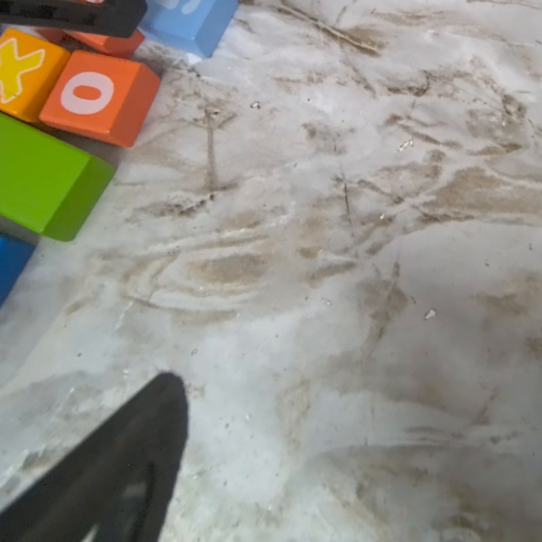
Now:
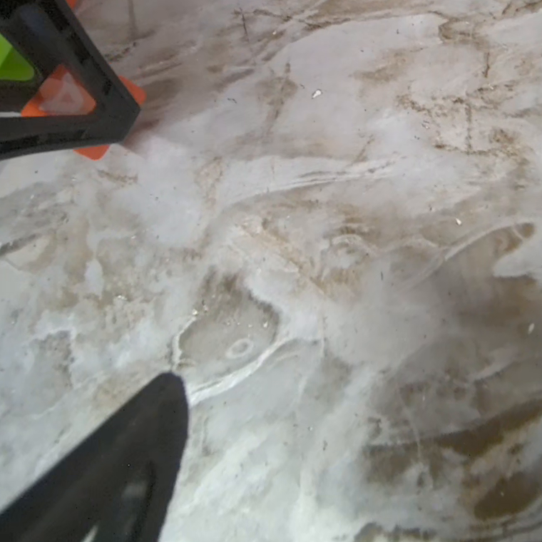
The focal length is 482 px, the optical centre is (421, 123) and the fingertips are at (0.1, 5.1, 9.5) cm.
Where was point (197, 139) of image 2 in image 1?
[281, 349]
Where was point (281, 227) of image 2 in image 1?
[380, 500]
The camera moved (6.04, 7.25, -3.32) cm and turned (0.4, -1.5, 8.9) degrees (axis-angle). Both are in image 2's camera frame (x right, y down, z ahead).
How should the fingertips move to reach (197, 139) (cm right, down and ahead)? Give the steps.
Same point in image 1: (281, 349)
Lens distortion: small
Without the rotation = (281, 349) rotated by (-0.4, 1.5, -8.9) degrees = (331, 370)
Disparity in y = 370 - 139 = 231 px
Pixels from centre = 370 - 123 = 247 px
Depth = (focal length · move down - pixels from centre · move ahead) / disparity = (482 · 7.25 - 247 · (-3.32)) / 231 = (3494.5 - (-820.04)) / 231 = 4314.54 / 231 = 18.7 cm
Right of the camera = (x - centre x) · depth / focal length = (197 - 421) · 18.7 / 482 = -8.7 cm
Down from the camera = (y - centre y) · depth / focal length = (139 - 123) · 18.7 / 482 = 0.6 cm
Offset = (right, down, depth) - fingertips = (-8.7, 0.6, 18.7) - (0.1, 5.1, 9.5) = (-8.8, -4.5, 9.2) cm
Between the fingers? no
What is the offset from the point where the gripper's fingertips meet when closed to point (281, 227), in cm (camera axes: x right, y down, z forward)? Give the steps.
Same point in image 1: (380, 500)
Lens distortion: small
Without the rotation = (380, 500) rotated by (-0.4, 1.5, -8.9) degrees = (452, 506)
Disparity in y = 506 - 227 = 279 px
Pixels from centre = 506 - 123 = 383 px
Depth = (focal length · move down - pixels from centre · move ahead) / disparity = (482 · 7.25 - 383 · (-3.32)) / 279 = (3494.5 - (-1271.56)) / 279 = 4766.06 / 279 = 17.1 cm
Right of the camera ≈ -5.0 cm
Down from the camera ≈ 3.4 cm
Offset = (right, down, depth) - fingertips = (-5.0, 3.4, 17.1) - (0.1, 5.1, 9.5) = (-5.1, -1.7, 7.6) cm
Between the fingers? no
